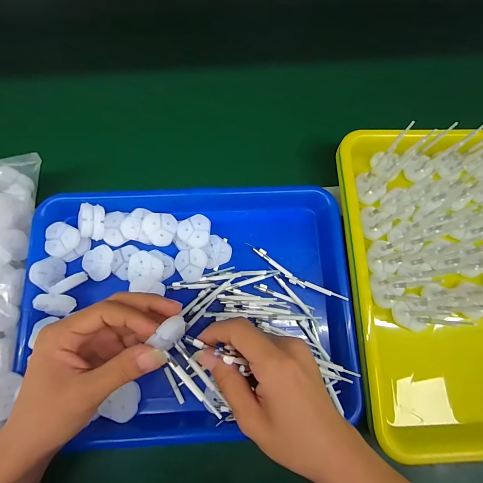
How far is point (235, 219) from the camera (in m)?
0.290
